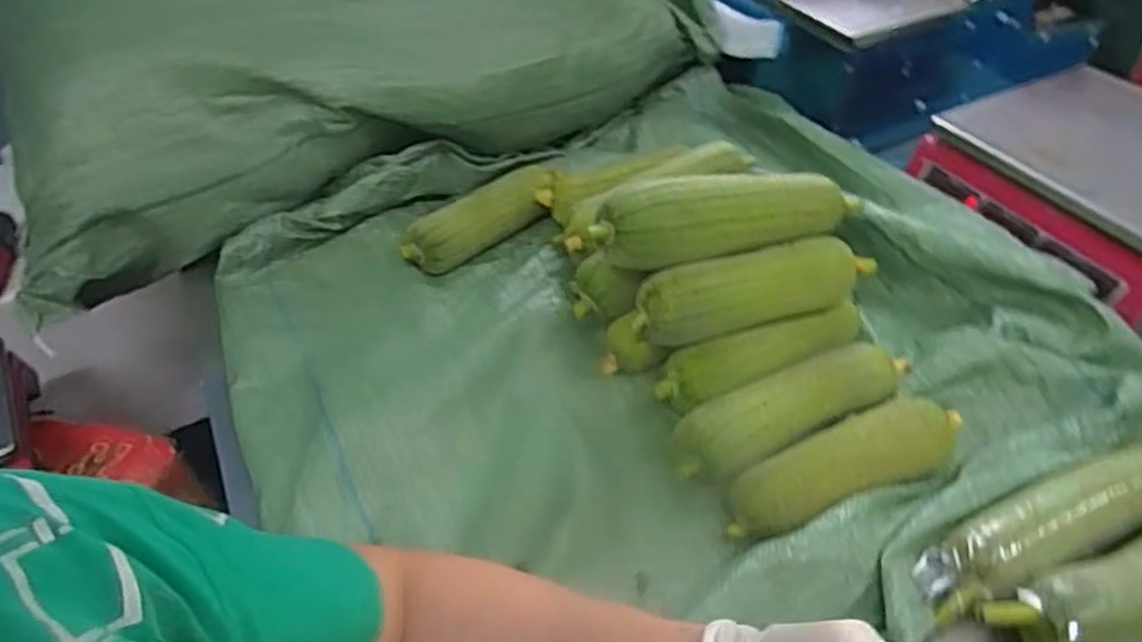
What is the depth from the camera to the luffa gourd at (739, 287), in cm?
67.7
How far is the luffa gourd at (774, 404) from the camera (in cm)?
65.3
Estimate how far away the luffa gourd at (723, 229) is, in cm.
66.4
